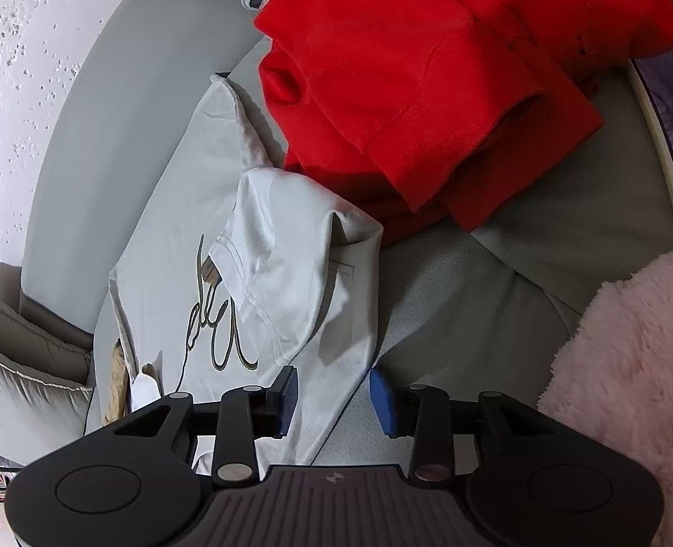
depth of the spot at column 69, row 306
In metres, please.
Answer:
0.69 metres
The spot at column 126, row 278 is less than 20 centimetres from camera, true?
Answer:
nope
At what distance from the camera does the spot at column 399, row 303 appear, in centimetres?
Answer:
17 centimetres
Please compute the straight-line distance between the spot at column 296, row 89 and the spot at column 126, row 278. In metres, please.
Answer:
0.50 metres
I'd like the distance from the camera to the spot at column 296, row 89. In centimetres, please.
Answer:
21 centimetres
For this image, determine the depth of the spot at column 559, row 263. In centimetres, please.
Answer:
14 centimetres
